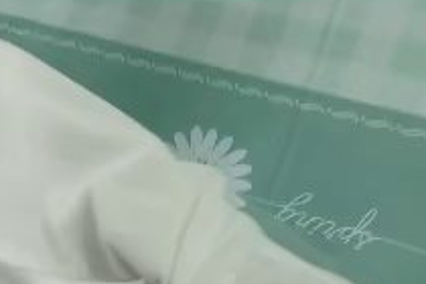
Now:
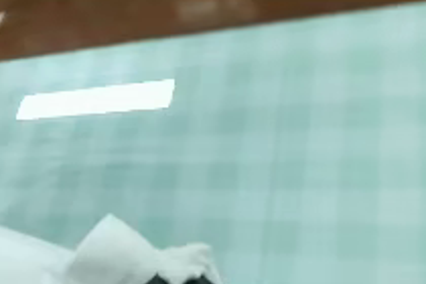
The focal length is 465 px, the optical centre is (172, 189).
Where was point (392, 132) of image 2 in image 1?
out of view
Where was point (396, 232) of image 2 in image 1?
out of view
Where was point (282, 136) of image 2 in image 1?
out of view
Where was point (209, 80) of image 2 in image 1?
out of view
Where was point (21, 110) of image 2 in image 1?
out of view
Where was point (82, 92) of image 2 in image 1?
out of view
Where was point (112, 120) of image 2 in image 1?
out of view
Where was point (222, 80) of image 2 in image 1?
out of view
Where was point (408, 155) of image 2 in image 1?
out of view
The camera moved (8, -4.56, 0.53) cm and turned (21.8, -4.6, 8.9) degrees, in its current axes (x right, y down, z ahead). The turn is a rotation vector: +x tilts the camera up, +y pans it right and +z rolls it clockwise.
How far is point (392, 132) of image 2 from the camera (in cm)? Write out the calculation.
Same point in image 1: out of view, so can't triangulate
Depth ≈ 51.4 cm
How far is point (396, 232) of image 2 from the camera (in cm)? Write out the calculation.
Same point in image 1: out of view, so can't triangulate
Depth ≈ 46.7 cm
